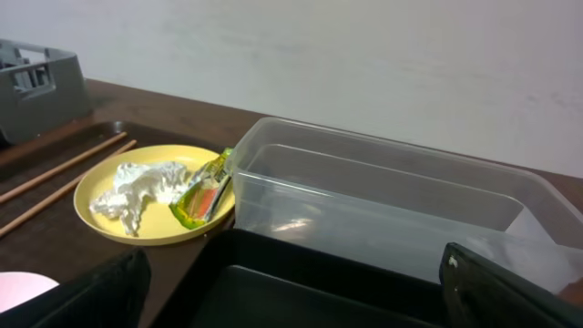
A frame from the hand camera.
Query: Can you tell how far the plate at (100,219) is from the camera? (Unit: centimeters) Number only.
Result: 31.5
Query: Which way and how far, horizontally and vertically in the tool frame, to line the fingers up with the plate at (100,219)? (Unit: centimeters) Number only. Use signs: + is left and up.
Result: [20.4, -11.5]
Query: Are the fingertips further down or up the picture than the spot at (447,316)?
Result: up
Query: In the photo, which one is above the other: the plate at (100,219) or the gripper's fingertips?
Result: the plate at (100,219)
